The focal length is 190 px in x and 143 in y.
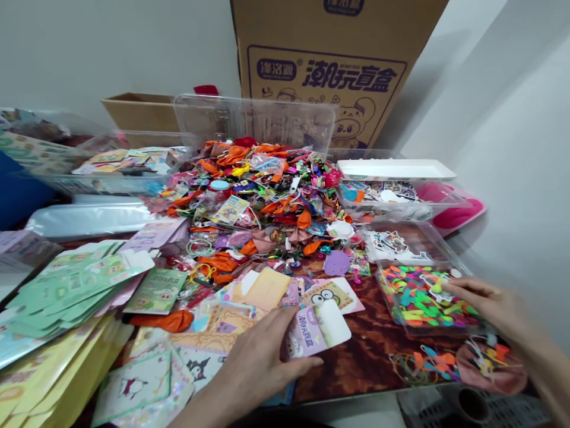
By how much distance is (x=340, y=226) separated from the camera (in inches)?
19.23

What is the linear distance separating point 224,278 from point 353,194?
1.428 feet

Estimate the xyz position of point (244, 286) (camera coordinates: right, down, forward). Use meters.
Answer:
(-0.078, 0.187, 0.369)

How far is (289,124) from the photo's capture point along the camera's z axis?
0.65m

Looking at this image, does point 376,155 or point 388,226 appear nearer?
point 388,226

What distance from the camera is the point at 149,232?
1.442 ft

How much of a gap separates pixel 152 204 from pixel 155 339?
38.1 centimetres

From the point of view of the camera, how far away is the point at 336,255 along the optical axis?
456 millimetres

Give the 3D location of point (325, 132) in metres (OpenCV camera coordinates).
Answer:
(0.126, -0.332, 0.571)

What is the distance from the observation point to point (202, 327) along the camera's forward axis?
12.70 inches

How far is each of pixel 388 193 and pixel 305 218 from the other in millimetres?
325

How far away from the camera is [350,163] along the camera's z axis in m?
0.64

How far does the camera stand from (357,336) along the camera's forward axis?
1.091 ft

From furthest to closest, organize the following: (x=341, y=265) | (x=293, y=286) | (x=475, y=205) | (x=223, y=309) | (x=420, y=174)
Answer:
(x=475, y=205), (x=420, y=174), (x=341, y=265), (x=293, y=286), (x=223, y=309)

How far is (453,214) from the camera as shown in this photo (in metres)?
0.73

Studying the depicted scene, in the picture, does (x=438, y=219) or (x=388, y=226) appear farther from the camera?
(x=438, y=219)

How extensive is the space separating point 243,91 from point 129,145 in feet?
1.95

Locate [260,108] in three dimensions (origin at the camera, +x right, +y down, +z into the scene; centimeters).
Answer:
(-7.7, -45.4, 60.7)

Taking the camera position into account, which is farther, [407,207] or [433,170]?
[433,170]

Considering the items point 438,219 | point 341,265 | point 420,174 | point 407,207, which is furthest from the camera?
point 438,219

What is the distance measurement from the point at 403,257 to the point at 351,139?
626mm

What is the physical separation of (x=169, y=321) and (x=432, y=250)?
642 mm

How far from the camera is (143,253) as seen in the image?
35.3 cm
